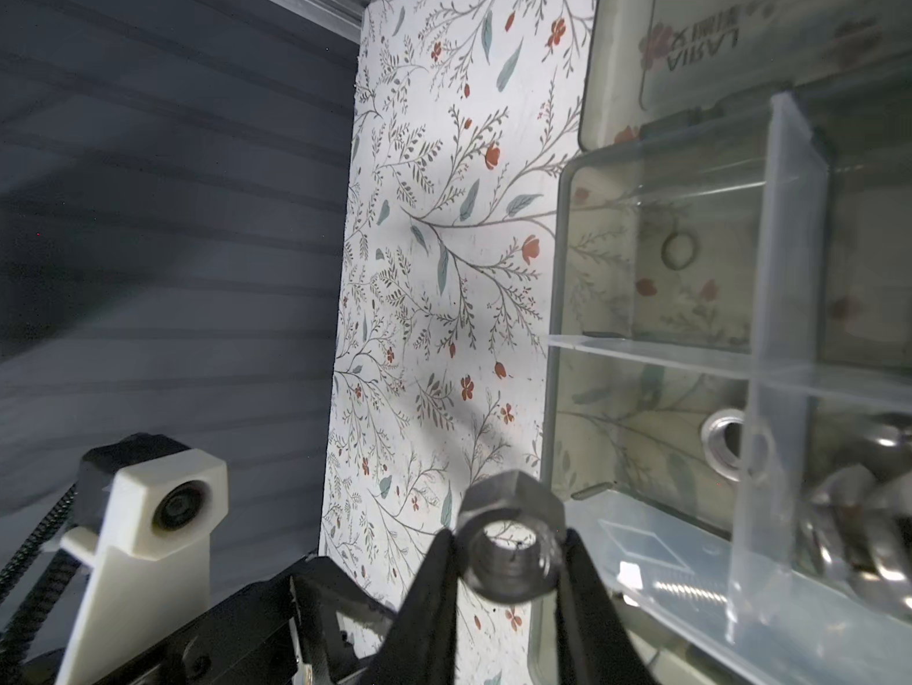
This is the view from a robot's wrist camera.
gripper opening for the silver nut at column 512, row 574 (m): 0.024
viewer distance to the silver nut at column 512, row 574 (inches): 3.6
